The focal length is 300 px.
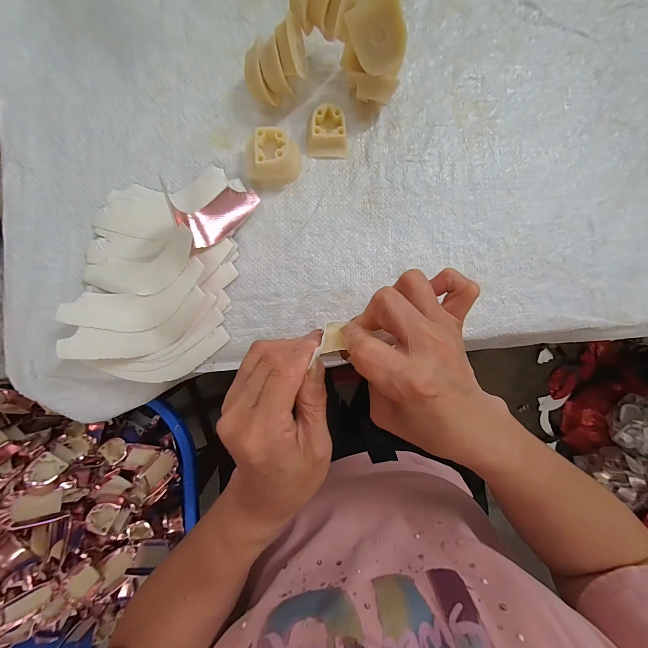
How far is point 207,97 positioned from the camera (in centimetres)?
27.5

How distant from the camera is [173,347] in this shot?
0.254m

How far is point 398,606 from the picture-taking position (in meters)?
0.181

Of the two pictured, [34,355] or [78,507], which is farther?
[78,507]

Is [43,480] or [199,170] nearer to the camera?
[199,170]

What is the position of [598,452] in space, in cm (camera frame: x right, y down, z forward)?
(86.3, 40.4, 93.0)

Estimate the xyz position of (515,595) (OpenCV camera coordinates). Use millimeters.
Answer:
(116, 164, 178)

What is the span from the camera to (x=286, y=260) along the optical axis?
27.3 centimetres

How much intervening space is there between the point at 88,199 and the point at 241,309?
166mm

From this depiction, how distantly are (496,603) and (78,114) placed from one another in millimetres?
486

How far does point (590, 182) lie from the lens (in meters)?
0.298

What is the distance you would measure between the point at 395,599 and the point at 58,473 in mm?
354

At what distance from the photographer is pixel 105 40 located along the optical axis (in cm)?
27.0

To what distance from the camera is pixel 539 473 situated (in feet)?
0.641

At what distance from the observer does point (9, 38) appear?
10.00 inches

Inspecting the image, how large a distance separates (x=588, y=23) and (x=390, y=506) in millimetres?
516

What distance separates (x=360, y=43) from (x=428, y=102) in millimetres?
95

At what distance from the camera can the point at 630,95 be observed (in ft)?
0.995

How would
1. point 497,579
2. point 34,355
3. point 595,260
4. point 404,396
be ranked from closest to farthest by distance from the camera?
point 404,396
point 497,579
point 34,355
point 595,260

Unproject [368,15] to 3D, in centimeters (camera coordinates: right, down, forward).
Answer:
(3.3, -23.0, 22.1)

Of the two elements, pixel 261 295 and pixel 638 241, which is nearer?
pixel 261 295

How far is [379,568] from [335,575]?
0.102ft

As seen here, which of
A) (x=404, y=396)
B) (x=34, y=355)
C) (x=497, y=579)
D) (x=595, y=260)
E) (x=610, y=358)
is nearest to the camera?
(x=404, y=396)
